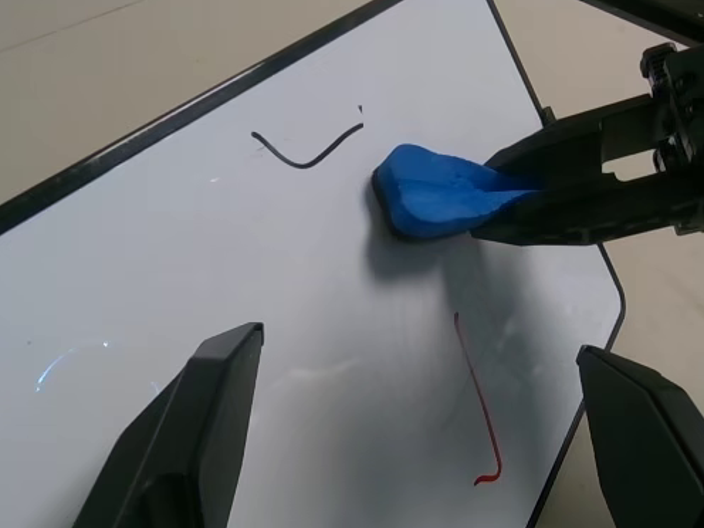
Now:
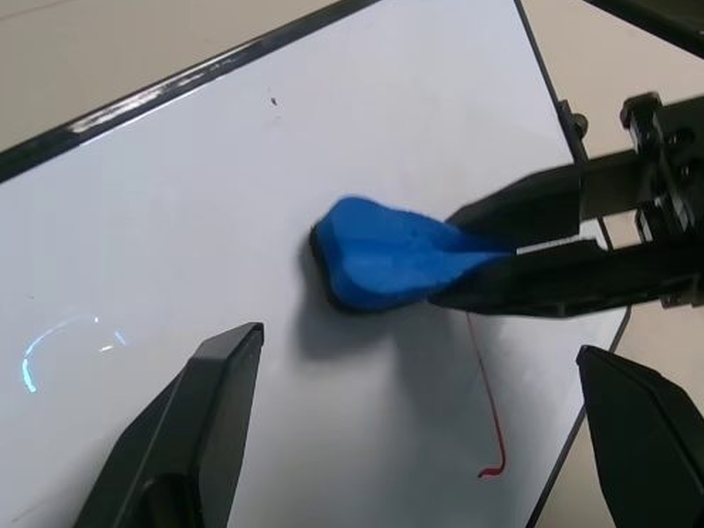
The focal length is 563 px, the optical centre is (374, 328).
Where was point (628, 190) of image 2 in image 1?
moved
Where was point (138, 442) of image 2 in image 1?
on the gripper
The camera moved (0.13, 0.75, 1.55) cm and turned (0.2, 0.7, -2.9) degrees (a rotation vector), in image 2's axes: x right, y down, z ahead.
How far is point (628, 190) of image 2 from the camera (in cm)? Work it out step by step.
Same point in image 1: it moved, so can't triangulate
Depth by eye ≈ 17.8 cm
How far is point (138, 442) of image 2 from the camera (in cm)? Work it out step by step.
Same point in image 1: it moves with the camera, so can't triangulate
Depth by eye ≈ 8.2 cm
